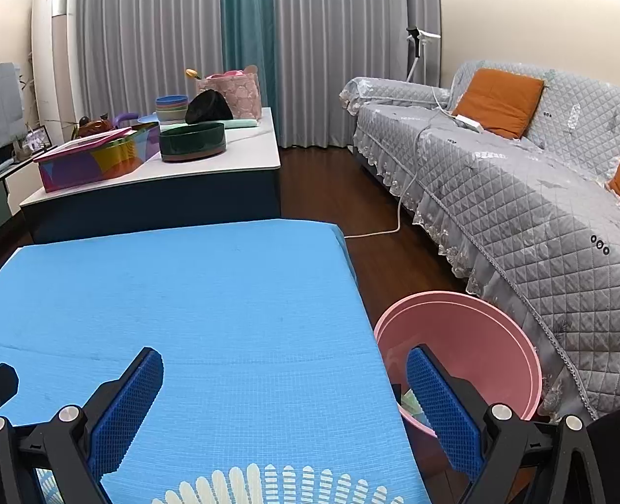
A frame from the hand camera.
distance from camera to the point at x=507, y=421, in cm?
Roughly 5.9 centimeters.
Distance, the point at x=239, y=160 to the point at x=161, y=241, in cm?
Roughly 20.0 centimeters.
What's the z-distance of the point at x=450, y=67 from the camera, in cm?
Roughly 184.4 centimeters.
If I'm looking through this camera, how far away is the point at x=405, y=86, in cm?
Roughly 163.0 centimeters.
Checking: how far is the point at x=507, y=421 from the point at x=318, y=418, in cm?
Roughly 20.4 centimeters.
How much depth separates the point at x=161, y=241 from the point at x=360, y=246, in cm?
Roughly 61.1 centimeters.
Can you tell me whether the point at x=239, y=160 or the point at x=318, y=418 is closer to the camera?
The point at x=318, y=418.
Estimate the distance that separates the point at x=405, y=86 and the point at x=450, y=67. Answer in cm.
Roughly 68.0 centimeters.
